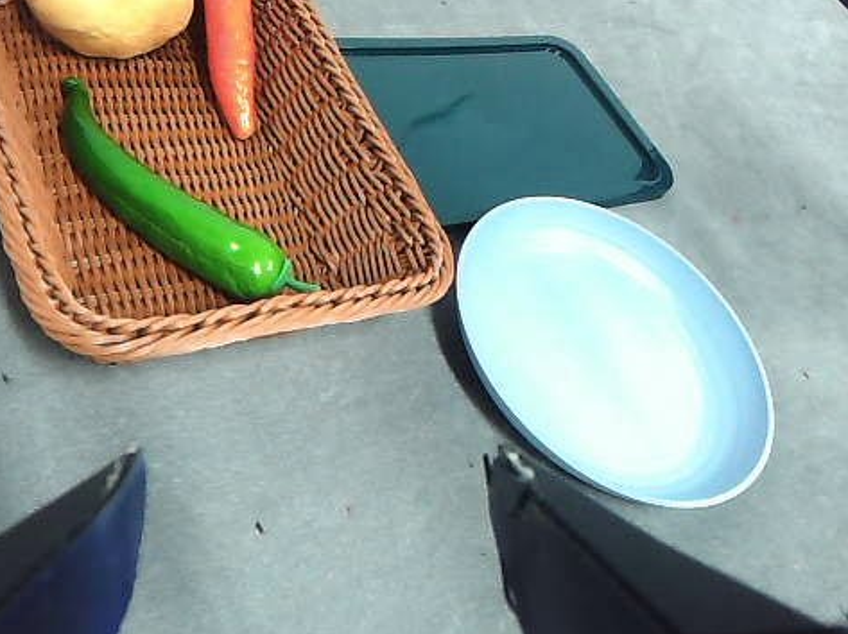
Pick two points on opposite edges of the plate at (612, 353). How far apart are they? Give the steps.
True size: about 19.3 cm
Edge pixels: (479, 221), (746, 488)
Size in pixels = sqrt((746 - 479)^2 + (488 - 221)^2) = 378 px
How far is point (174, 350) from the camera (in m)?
0.309
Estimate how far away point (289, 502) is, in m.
0.347
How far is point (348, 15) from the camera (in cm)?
56.3
